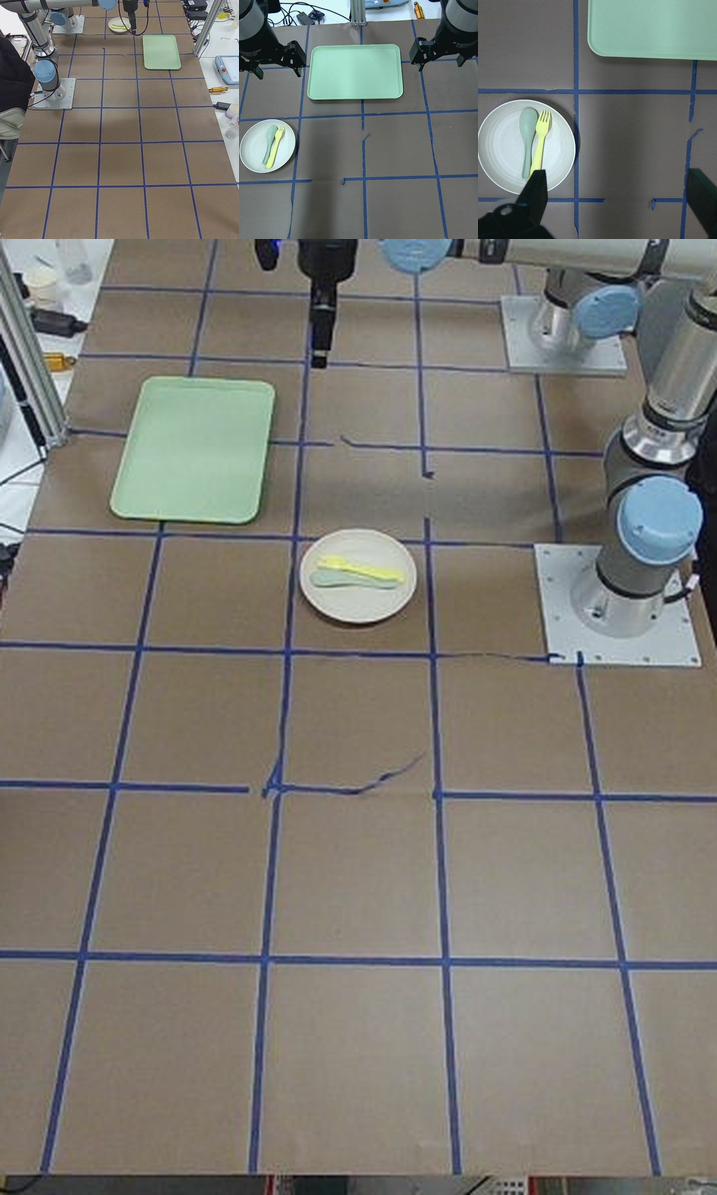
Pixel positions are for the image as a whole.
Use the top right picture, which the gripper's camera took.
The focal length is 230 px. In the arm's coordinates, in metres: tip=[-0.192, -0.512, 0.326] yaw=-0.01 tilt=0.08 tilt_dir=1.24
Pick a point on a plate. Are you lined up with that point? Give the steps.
Plate: pixel (500, 145)
Spot straight below the gripper: (604, 117)
Offset right in the image ≈ -0.218 m
Offset up in the image ≈ -0.055 m
Image right, in the arm's axes = (cos(yaw), sin(yaw)) = (cos(-0.01), sin(-0.01)) = (1.000, -0.010)
Image up, in the arm's axes = (-sin(yaw), cos(yaw)) = (0.010, 1.000)
Move = offset right · image right + offset up · image up = -0.218 · (1.000, -0.010) + (-0.055) · (0.010, 1.000) = (-0.219, -0.053) m
Goal = tip + move = (-0.192, -0.512) + (-0.219, -0.053) = (-0.411, -0.565) m
Distance to move = √((-0.219)² + (-0.053)²) = 0.225 m
Lined up (within 0.02 m)? 0.225 ≥ 0.02, so no
